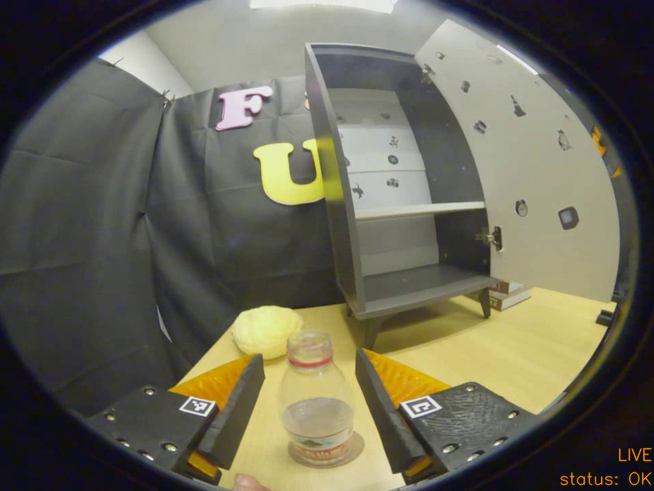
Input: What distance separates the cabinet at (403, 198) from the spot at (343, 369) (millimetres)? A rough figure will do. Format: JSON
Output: {"estimate_mm": 638}
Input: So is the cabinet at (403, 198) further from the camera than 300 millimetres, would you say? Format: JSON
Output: {"estimate": true}
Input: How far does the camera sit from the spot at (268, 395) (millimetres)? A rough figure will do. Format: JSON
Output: {"estimate_mm": 324}
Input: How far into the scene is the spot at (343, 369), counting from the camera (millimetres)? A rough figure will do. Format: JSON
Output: {"estimate_mm": 410}
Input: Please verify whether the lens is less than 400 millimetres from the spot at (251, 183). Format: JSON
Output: {"estimate": false}
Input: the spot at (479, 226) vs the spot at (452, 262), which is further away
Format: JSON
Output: {"estimate": "spot at (452, 262)"}
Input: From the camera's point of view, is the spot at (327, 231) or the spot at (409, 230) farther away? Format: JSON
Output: {"estimate": "spot at (327, 231)"}
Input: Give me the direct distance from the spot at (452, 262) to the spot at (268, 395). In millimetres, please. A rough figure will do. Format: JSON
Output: {"estimate_mm": 677}
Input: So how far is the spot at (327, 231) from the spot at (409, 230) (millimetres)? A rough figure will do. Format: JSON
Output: {"estimate_mm": 306}
